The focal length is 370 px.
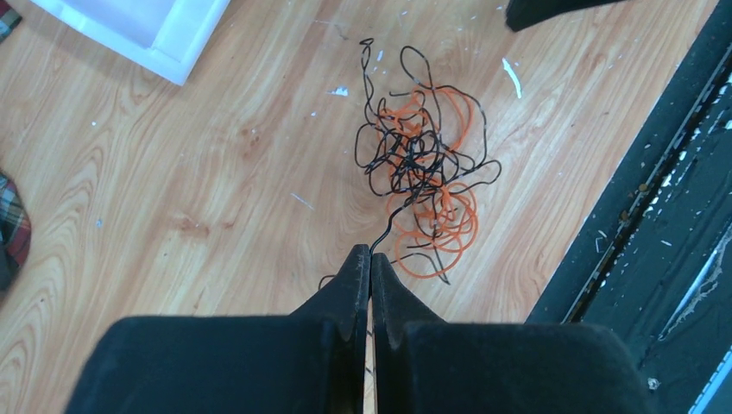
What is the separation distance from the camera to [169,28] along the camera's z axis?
0.255m

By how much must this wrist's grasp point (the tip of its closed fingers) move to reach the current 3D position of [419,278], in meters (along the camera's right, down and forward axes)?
(0.040, 0.037, 0.161)

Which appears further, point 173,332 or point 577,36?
point 577,36

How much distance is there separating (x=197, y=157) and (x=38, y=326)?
0.207 meters

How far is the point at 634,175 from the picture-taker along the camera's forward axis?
1.002 feet

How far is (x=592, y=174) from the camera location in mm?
300

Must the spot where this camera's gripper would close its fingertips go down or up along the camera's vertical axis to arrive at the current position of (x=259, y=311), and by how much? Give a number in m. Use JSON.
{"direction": "down", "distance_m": 0.067}

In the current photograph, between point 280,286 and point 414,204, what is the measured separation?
132 millimetres

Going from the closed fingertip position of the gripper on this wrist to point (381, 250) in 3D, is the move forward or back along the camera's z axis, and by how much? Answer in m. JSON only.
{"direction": "forward", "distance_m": 0.160}

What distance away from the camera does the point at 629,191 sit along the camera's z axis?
0.309 meters

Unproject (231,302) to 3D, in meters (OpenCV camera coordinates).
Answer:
(-0.120, 0.078, 0.316)

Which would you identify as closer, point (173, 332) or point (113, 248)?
point (173, 332)

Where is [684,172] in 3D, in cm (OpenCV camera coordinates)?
(25.3, -3.1, 29.8)

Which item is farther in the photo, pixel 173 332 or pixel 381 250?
pixel 381 250

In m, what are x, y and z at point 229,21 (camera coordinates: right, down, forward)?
(-0.115, -0.152, 0.297)

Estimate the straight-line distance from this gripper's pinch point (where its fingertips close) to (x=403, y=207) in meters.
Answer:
0.160

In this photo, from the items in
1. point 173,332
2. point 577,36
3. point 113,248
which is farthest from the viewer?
point 113,248

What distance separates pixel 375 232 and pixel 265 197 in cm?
9.5

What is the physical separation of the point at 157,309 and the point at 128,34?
0.228 m

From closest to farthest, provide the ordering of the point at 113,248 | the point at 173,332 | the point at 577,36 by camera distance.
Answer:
1. the point at 173,332
2. the point at 577,36
3. the point at 113,248

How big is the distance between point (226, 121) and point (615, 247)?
0.343 meters

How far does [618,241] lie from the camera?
1.035ft

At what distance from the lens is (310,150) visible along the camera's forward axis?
304mm

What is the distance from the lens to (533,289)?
309 millimetres

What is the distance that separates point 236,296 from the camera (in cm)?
31.6

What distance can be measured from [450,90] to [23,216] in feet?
1.215

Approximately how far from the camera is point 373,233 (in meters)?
0.308
